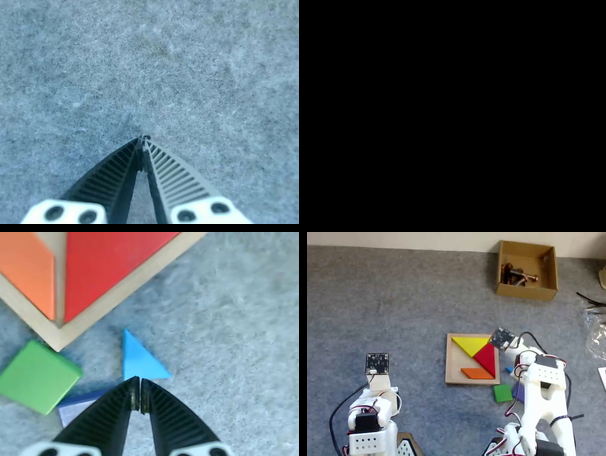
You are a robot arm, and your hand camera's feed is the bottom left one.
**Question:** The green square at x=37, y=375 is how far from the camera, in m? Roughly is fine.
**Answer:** approx. 0.12 m

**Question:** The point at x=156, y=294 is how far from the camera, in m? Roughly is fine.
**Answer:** approx. 0.14 m

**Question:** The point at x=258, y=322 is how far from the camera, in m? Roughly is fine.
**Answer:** approx. 0.16 m

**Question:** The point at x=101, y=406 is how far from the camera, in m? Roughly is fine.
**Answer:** approx. 0.10 m

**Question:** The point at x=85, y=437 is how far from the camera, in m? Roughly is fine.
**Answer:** approx. 0.08 m

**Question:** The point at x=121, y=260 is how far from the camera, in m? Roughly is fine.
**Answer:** approx. 0.12 m

